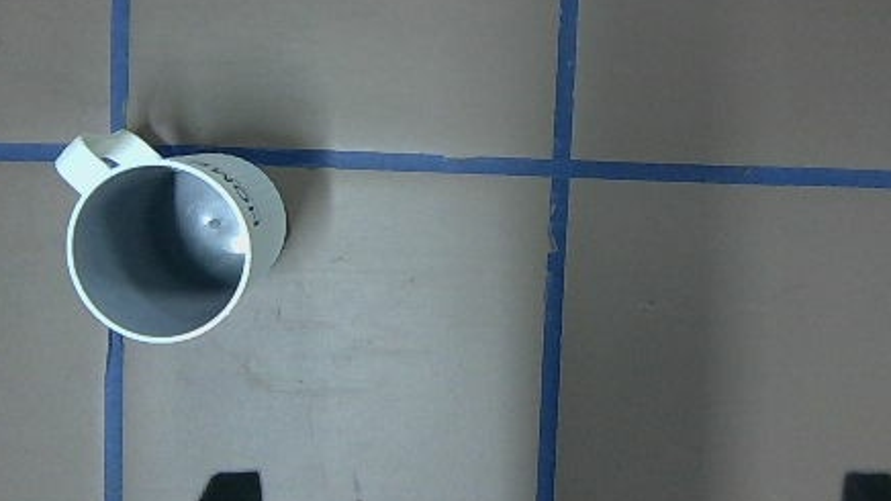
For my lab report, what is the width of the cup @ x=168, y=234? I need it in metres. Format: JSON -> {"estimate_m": 0.114}
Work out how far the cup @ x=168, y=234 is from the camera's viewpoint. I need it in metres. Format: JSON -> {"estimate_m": 0.526}
